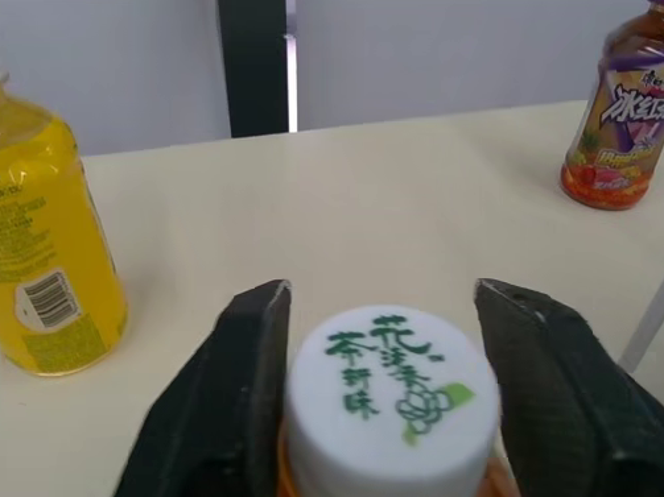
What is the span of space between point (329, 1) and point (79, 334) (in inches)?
18.55

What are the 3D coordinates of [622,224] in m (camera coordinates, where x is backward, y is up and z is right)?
(-0.366, 0.017, 0.206)

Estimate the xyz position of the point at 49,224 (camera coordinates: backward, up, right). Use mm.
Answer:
(-209, 9, -113)

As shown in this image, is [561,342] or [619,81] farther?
[619,81]

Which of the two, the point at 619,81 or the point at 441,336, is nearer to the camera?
the point at 441,336

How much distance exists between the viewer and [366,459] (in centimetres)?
6.0

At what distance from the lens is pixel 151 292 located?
0.304 m

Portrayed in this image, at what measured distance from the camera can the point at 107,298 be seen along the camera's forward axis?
25.3 centimetres

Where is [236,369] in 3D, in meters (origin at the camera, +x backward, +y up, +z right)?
(-0.069, -0.016, -0.012)

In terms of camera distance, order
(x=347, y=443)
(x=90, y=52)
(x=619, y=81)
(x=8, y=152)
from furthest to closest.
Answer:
(x=90, y=52) → (x=619, y=81) → (x=8, y=152) → (x=347, y=443)

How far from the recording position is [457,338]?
7.4 cm

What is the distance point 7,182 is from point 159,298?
0.405 feet

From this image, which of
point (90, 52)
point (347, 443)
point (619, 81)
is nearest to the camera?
point (347, 443)

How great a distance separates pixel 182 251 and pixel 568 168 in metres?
0.284

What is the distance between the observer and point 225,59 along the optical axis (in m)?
0.572

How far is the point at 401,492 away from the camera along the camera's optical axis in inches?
2.32

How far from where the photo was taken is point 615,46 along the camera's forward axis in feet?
1.068

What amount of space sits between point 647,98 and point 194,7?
44.2cm

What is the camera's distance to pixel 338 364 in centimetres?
7.1

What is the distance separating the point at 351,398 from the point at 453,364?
15 millimetres

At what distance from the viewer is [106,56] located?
0.549 m

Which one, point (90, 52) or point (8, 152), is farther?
point (90, 52)

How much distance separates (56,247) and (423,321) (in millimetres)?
188
